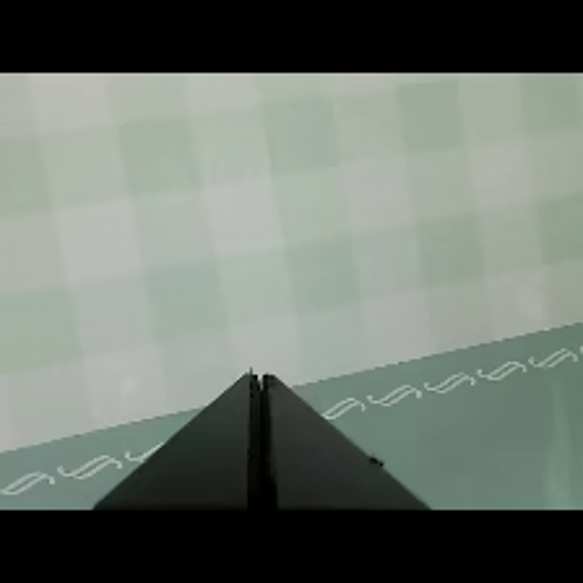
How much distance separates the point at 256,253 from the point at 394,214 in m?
0.083

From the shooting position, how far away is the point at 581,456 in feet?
1.264

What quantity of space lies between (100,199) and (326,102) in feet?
0.440

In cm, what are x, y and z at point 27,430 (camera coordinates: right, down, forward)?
(-12.6, 6.7, 32.3)

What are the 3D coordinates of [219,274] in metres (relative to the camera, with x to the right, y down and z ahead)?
(-0.028, -0.015, 0.339)

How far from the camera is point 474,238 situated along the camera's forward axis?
1.208ft

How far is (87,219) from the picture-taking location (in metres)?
0.324

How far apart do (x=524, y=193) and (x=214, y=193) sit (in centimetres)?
18.5

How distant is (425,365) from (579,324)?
0.103 metres

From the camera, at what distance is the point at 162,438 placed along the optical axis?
336 mm

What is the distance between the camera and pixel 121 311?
0.330 metres

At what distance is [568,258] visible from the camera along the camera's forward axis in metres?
0.381

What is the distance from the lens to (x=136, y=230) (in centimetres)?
33.0

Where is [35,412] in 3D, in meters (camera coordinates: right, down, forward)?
(-0.122, 0.057, 0.323)

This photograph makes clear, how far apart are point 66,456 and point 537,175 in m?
0.313

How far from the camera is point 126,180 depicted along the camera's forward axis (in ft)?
1.073

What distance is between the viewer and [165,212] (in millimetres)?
332
